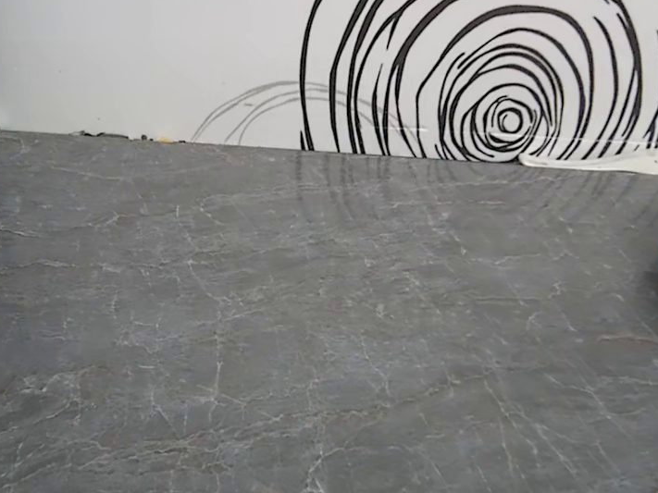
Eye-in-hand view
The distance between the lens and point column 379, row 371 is 29.5 centimetres.
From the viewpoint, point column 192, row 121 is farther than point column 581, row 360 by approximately 18.4 centimetres.
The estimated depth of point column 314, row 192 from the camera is 41.5 centimetres.
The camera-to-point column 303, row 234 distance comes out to 37.9 centimetres.
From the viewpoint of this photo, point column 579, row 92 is 48.7 centimetres away.
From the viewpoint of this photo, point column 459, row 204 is 41.7 centimetres away.
